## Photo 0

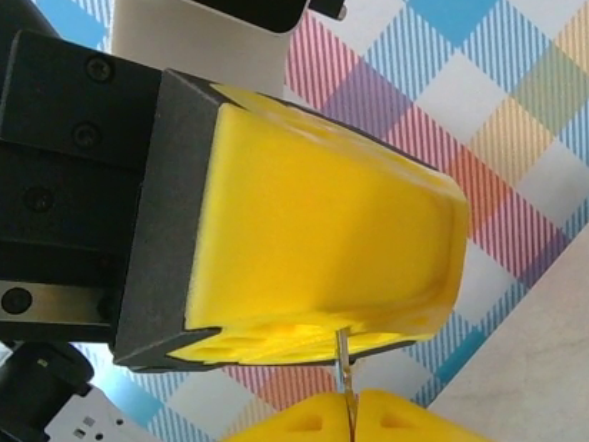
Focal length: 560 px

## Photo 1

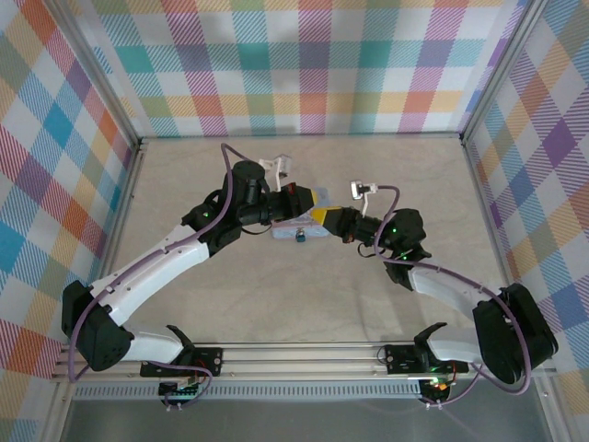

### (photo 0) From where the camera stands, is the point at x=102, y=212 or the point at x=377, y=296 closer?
The point at x=377, y=296

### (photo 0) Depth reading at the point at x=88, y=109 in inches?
4.9 inches

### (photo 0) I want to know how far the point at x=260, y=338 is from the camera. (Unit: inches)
3.6 inches

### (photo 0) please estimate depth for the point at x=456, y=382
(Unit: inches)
26.4 inches

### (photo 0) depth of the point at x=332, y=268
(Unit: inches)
3.1 inches

